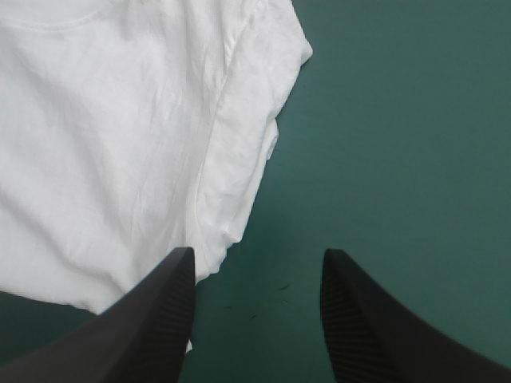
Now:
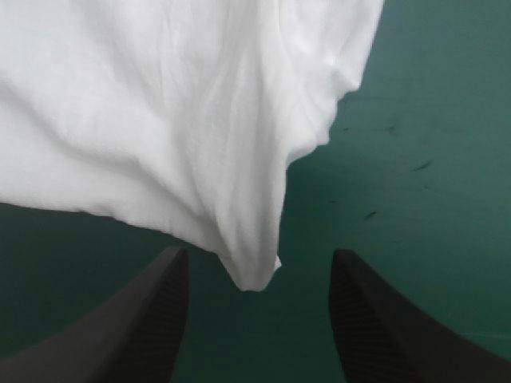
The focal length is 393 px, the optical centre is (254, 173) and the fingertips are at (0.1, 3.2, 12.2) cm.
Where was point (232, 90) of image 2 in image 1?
[169, 239]
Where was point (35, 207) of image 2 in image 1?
[38, 300]
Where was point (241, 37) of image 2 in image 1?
[178, 210]
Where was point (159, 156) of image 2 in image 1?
[123, 273]
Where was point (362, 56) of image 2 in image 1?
[242, 224]
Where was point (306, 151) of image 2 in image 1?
[204, 276]
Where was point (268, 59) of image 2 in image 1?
[188, 226]
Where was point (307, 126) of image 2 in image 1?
[204, 263]
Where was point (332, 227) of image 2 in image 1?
[228, 324]
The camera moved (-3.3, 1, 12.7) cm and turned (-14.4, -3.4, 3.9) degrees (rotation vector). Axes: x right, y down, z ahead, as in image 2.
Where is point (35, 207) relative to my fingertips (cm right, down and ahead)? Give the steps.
In image 1: (38, 300)
Lens distortion: small
Without the rotation = (38, 300) rotated by (14.4, 3.4, -3.9) degrees = (82, 207)
Parallax in x = 82 - 35 = 47 px
Pixels from centre = 82 - 254 = -172 px
Depth = (focal length * move right - pixels from centre * move ahead) / parallax = (393 * (-3.3) - (-172) * 12.7) / 47 = (-1296.9 - (-2184.4)) / 47 = 887.5 / 47 = 18.9 cm
Right of the camera = (x - centre x) * depth / focal length = (35 - 254) * 18.9 / 393 = -10.5 cm
Down from the camera = (y - centre y) * depth / focal length = (207 - 173) * 18.9 / 393 = 1.6 cm
Offset = (right, down, depth) - fingertips = (-10.5, 1.6, 18.9) - (0.1, 3.2, 12.2) = (-10.6, -1.6, 6.7) cm
Between the fingers? no
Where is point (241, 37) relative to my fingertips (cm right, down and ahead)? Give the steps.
In image 1: (178, 210)
Lens distortion: small
Without the rotation = (178, 210) rotated by (14.4, 3.4, -3.9) degrees = (201, 115)
Parallax in y = 115 - 37 = 78 px
Pixels from centre = 115 - 173 = -58 px
Depth = (focal length * move down - pixels from centre * move ahead) / parallax = (393 * 1 - (-58) * 12.7) / 78 = (393 - (-736.6)) / 78 = 1129.6 / 78 = 14.5 cm
Right of the camera = (x - centre x) * depth / focal length = (241 - 254) * 14.5 / 393 = -0.5 cm
Down from the camera = (y - centre y) * depth / focal length = (37 - 173) * 14.5 / 393 = -5.0 cm
Offset = (right, down, depth) - fingertips = (-0.5, -5.0, 14.5) - (0.1, 3.2, 12.2) = (-0.6, -8.2, 2.3) cm
Between the fingers? no
